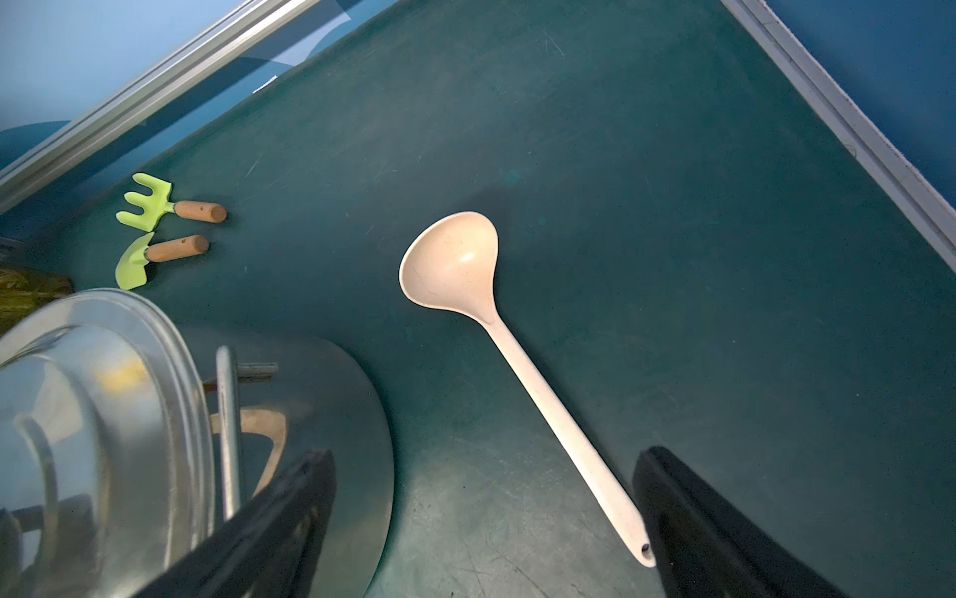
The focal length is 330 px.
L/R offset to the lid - left by 0.155 meters
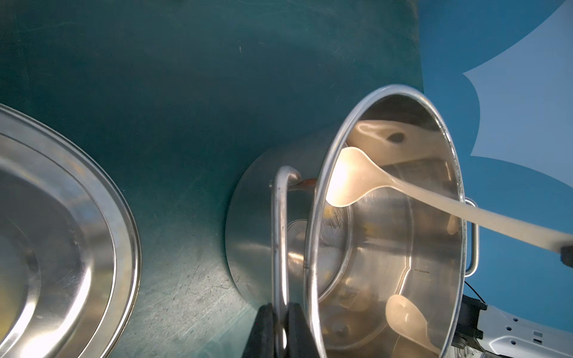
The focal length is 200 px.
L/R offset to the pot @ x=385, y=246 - right by 0.161 meters
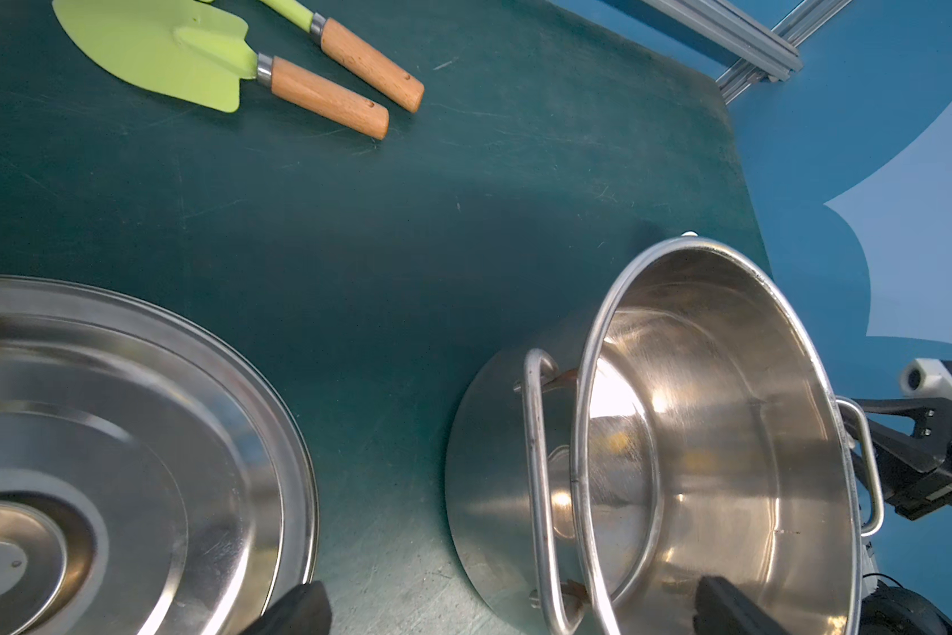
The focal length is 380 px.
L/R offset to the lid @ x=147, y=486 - left by 0.189 meters
